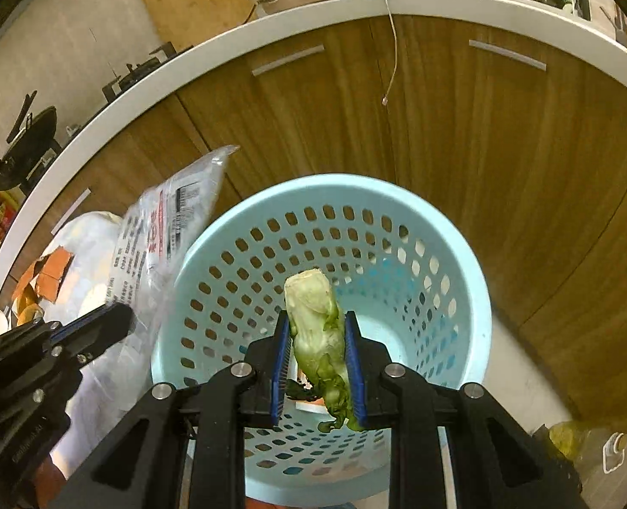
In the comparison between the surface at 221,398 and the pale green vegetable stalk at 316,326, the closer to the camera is the surface at 221,398.
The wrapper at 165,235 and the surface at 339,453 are 8 in apart.
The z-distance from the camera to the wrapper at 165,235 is 5 in.
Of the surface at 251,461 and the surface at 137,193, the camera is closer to the surface at 251,461.
